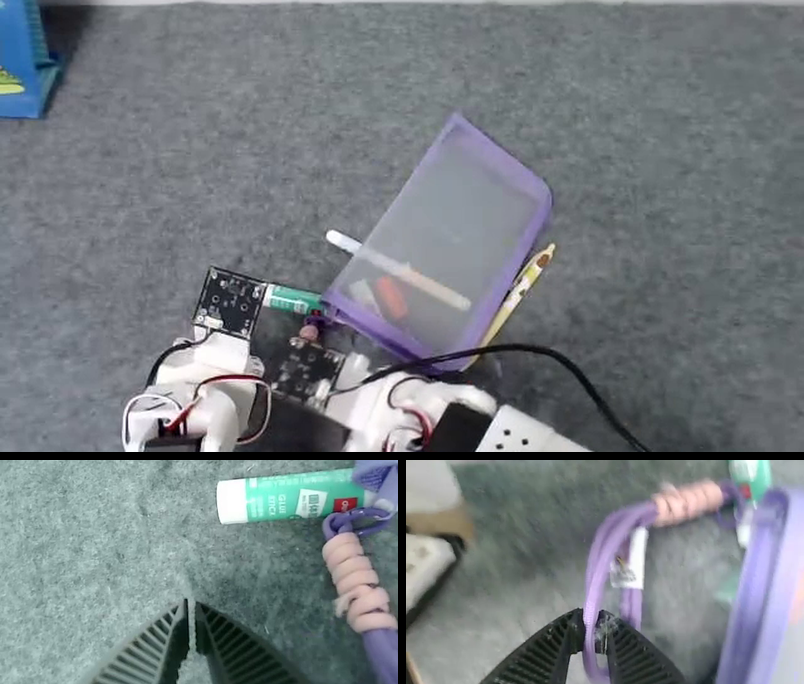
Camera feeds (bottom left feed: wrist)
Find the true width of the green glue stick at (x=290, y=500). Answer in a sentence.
The true width of the green glue stick at (x=290, y=500) is 19 mm.

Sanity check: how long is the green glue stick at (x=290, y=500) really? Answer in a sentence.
Taking its longest dimension, the green glue stick at (x=290, y=500) measures about 59 mm.

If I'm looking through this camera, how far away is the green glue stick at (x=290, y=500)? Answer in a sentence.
As far as I can tell, the green glue stick at (x=290, y=500) is 137 mm from the camera.

